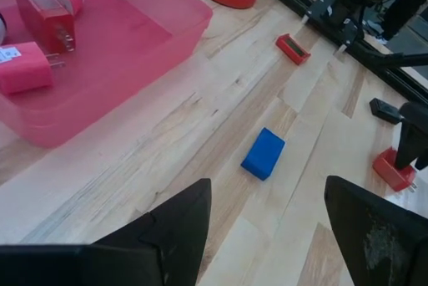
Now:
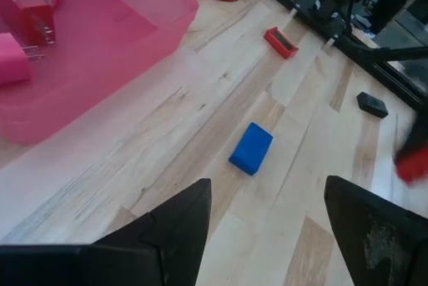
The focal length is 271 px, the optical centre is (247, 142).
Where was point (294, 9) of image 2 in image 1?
[306, 16]
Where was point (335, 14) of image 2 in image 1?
[347, 20]
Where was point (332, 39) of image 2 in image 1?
[344, 45]
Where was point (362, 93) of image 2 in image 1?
[375, 99]
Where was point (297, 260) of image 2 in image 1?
[309, 267]
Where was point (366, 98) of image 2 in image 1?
[379, 104]
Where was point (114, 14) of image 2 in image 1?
[131, 22]
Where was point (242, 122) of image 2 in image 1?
[254, 127]
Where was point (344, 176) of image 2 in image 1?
[357, 182]
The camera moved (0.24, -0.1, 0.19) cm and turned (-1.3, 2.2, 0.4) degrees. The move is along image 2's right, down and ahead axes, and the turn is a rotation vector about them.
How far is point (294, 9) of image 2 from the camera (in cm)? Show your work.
Match in image 1: (306, 16)
Lens distortion: small
With the camera's turn undone = (306, 16) rotated by (1.3, -2.2, -0.4) degrees = (295, 9)
Parallax in x = 295 - 294 = 1 px, too small to triangulate
Depth by eye ≈ 61.2 cm
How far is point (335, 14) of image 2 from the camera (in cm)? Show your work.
Match in image 1: (347, 20)
Lens distortion: small
With the camera's turn undone = (347, 20) rotated by (1.3, -2.2, -0.4) degrees = (335, 14)
Parallax in x = 335 - 335 = 0 px, too small to triangulate
Depth by eye ≈ 62.0 cm
